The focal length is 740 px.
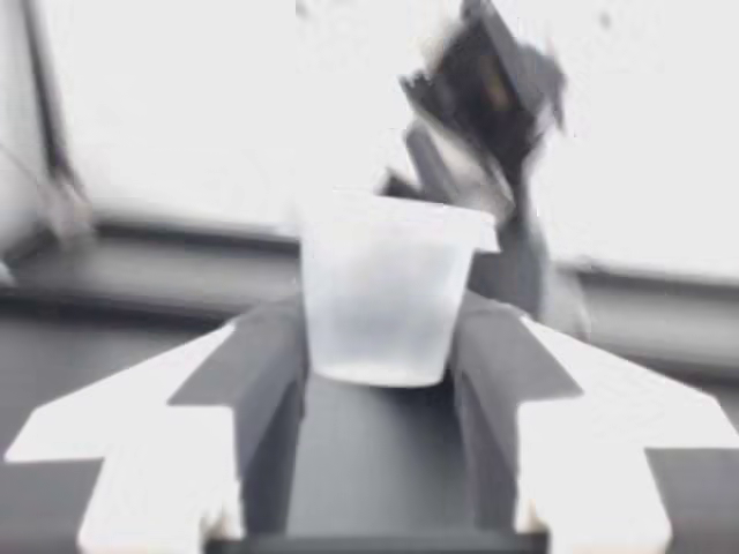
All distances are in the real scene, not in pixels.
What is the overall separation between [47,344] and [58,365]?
35 millimetres

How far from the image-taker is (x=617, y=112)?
791 millimetres

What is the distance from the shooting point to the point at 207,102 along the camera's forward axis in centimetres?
80.0

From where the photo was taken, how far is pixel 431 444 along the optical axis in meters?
0.472

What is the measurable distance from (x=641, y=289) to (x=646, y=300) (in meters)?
0.025

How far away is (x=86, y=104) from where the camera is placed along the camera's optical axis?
2.602 ft

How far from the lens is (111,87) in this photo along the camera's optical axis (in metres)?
0.787

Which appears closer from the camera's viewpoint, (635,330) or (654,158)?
(635,330)

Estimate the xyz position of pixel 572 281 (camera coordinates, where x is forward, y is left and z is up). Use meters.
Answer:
(0.727, -0.177, -0.008)

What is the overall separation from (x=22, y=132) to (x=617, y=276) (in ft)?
2.003

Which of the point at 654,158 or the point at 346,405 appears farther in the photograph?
the point at 654,158

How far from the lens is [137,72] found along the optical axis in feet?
2.568

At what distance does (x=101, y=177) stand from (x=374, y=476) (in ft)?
1.813

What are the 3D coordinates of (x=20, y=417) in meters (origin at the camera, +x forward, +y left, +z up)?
(0.478, 0.242, -0.094)

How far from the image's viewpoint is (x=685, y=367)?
567 millimetres

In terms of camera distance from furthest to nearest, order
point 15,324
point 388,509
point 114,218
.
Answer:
point 114,218 → point 15,324 → point 388,509

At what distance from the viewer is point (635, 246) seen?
2.810 feet

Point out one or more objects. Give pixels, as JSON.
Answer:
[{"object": "cup", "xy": [381, 302]}]
